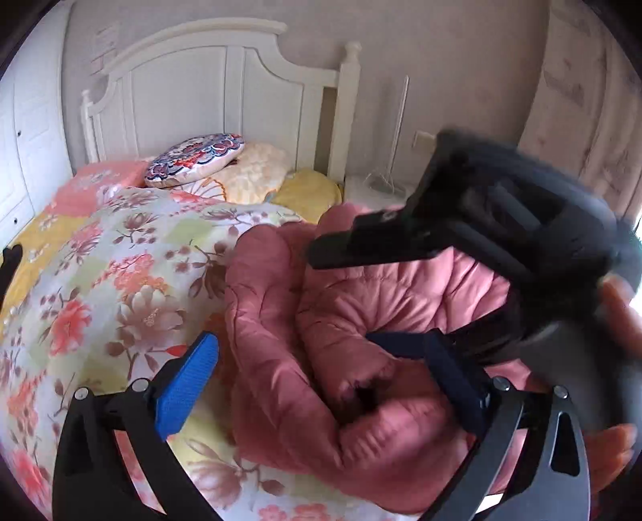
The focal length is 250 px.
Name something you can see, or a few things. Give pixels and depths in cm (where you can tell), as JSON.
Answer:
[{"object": "floral quilt", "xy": [120, 281], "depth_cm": 21.4}, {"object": "pink quilted jacket", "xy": [360, 320]}, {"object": "white headboard", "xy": [225, 80], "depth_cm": 72.8}, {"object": "white nightstand", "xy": [360, 193], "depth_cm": 87.0}, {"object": "patterned round cushion", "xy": [196, 158], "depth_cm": 64.0}]

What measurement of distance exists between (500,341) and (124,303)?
303mm

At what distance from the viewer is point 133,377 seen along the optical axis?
15.5 cm

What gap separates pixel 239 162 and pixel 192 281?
2.080 ft

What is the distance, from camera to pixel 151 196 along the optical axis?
13.98 inches

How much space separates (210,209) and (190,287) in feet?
0.51

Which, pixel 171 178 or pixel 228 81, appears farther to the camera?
pixel 228 81

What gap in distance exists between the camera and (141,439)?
40 mm

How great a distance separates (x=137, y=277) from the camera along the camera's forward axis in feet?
0.73

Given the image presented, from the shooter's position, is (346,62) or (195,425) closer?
(195,425)

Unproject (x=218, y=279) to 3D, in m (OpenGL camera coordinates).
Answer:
(-0.115, -0.017, -0.265)

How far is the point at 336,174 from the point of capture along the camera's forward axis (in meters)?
0.96

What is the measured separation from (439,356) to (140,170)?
116.6 cm

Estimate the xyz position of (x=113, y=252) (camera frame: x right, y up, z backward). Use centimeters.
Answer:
(-26.8, 1.5, -24.0)

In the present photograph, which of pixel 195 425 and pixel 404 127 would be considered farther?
pixel 404 127

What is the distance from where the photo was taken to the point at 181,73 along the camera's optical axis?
2.261ft

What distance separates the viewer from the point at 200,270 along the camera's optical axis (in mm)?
260

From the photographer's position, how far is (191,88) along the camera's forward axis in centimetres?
74.3
